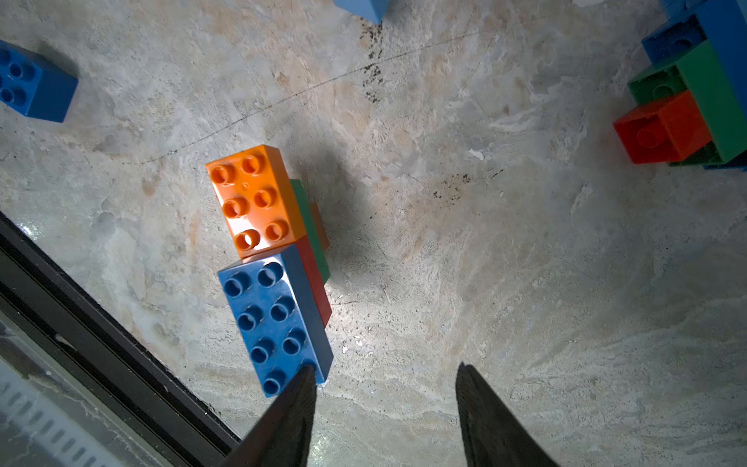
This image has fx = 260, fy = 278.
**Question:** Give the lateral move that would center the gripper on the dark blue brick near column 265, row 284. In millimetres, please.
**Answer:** 50 millimetres left

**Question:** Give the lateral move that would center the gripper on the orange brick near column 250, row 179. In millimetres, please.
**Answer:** 65 millimetres left

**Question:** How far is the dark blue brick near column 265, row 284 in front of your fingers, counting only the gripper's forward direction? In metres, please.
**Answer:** 0.030 metres

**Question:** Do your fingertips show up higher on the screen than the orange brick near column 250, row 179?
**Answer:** no

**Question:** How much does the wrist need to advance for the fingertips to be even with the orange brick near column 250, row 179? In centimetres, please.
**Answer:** 6.4 centimetres

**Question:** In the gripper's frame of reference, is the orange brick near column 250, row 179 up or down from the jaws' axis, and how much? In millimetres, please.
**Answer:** 51 millimetres up

